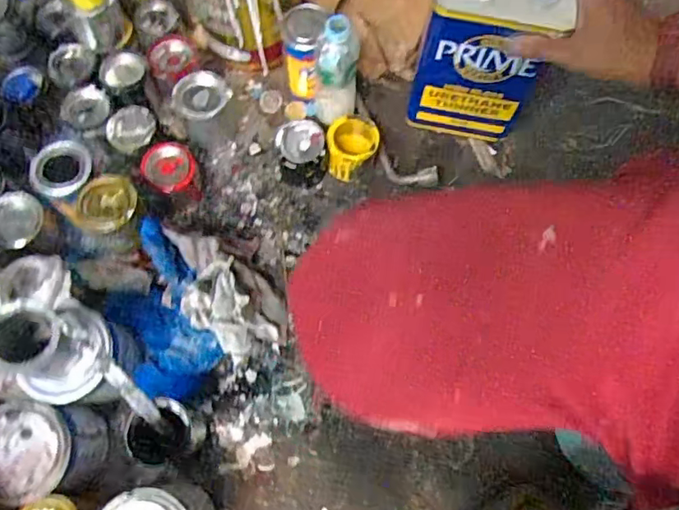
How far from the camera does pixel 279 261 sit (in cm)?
78.3

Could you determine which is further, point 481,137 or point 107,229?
point 481,137

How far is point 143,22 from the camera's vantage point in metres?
0.831

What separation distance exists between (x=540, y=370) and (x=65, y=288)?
0.583 metres

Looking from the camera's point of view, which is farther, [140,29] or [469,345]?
[140,29]

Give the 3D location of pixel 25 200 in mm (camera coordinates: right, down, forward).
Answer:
(-417, -73, 715)

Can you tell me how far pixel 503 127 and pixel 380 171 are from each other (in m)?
0.194

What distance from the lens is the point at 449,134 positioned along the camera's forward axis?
846 mm

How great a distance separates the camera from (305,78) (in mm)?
805

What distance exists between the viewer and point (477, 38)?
0.651m

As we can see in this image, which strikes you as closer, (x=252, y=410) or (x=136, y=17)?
(x=252, y=410)

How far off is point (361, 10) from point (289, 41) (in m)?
0.131

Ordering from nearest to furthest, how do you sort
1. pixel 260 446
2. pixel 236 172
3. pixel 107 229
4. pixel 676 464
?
pixel 676 464
pixel 107 229
pixel 260 446
pixel 236 172

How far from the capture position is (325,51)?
0.679 metres

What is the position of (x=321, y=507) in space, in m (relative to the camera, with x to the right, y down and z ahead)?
(-0.024, 0.322, 0.687)

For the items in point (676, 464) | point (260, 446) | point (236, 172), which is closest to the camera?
point (676, 464)

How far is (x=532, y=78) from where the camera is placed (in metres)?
0.701

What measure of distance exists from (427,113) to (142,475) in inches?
24.99

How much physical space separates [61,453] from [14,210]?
331 millimetres

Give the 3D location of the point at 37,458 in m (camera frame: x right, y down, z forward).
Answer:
(-0.317, 0.213, 0.565)

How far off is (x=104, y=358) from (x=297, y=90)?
1.605 feet

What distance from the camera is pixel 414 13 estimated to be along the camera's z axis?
30.92 inches

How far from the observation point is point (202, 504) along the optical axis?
0.671 metres
